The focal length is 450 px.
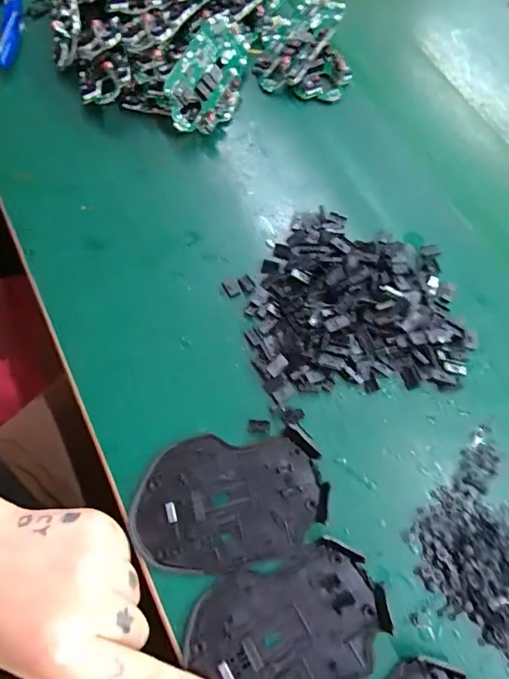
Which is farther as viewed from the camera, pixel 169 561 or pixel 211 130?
pixel 211 130

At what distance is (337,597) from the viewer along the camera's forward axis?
0.828ft

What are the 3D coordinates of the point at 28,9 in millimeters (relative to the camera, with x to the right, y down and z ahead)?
(-214, -314, 409)

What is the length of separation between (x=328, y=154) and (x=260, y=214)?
82mm

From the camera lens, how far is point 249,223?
32.5 centimetres

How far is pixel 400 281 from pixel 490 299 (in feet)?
0.221

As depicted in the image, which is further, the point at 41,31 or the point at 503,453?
the point at 41,31

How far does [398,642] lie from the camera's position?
248 mm

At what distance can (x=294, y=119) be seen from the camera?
36.2cm

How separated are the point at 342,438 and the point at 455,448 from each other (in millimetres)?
68

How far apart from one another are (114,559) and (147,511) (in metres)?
0.032

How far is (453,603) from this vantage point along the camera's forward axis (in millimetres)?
251

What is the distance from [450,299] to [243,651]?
24.6 centimetres

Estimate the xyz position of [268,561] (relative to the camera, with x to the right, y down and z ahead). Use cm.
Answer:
(0.8, 12.6, 26.0)

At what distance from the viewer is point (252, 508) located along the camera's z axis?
268 mm

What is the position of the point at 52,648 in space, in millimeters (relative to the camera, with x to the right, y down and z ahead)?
(-90, 136, 202)

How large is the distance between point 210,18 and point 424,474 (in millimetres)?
364

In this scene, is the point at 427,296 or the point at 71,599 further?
the point at 427,296

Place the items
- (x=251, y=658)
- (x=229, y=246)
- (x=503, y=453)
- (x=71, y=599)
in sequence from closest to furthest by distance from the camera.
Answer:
(x=71, y=599) < (x=251, y=658) < (x=503, y=453) < (x=229, y=246)

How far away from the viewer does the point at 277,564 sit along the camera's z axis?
0.851 feet

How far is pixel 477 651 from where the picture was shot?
0.803ft

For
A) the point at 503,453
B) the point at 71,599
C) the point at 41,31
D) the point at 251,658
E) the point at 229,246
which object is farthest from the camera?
the point at 41,31

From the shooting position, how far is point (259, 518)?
0.267 meters
